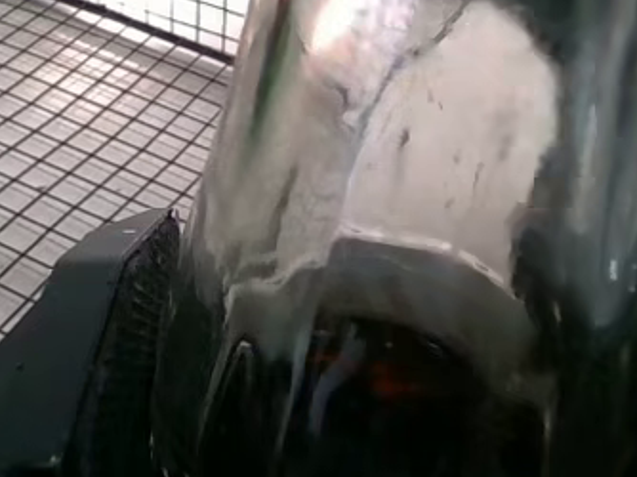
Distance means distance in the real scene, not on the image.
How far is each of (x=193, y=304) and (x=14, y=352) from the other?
0.64 inches

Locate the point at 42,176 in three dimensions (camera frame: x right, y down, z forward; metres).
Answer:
(-0.095, -0.022, 0.256)

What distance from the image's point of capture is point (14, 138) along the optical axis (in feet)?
0.877

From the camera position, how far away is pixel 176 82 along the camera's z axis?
1.007ft

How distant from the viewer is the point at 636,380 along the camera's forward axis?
0.231ft

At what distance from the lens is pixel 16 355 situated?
0.066 m

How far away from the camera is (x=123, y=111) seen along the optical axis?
28.9 centimetres

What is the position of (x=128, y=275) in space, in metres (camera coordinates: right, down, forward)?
(-0.019, 0.004, 0.073)

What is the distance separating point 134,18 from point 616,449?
314mm

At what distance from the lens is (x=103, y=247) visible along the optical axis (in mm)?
79

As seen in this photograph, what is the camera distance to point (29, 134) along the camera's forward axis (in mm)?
270

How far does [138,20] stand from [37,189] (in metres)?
0.121

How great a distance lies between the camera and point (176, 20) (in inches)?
13.36

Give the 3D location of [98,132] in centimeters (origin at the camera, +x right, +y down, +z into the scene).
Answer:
(-8.3, -4.0, 27.8)

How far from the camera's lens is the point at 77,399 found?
0.199ft
